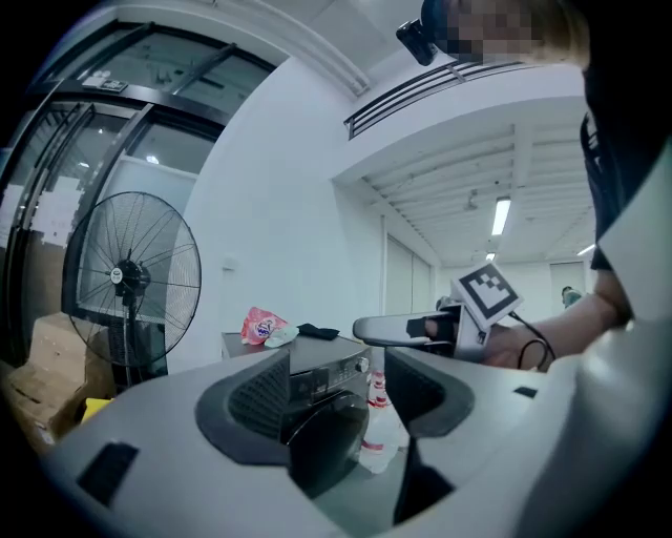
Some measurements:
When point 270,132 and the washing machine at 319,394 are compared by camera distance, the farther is point 270,132.
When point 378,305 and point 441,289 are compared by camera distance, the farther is point 441,289.
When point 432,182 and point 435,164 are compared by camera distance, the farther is point 432,182.
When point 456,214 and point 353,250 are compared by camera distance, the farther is point 456,214.
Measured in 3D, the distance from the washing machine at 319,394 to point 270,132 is 202 centimetres.
